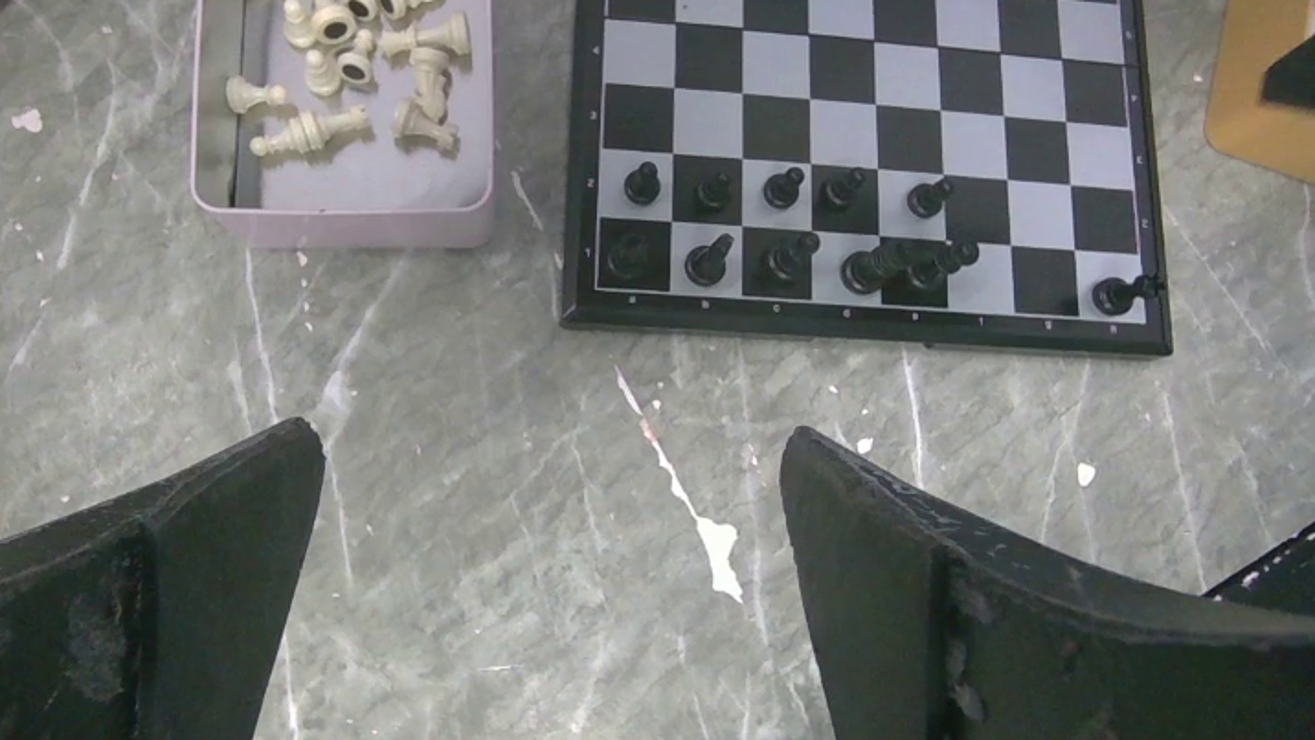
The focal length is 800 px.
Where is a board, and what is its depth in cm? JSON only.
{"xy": [887, 35], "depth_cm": 37.2}
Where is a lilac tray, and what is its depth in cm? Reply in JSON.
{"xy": [362, 182], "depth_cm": 35.6}
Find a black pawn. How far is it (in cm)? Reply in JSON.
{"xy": [709, 256], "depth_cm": 33.6}
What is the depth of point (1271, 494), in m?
0.37
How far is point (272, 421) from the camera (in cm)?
33.5
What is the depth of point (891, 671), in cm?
9.7
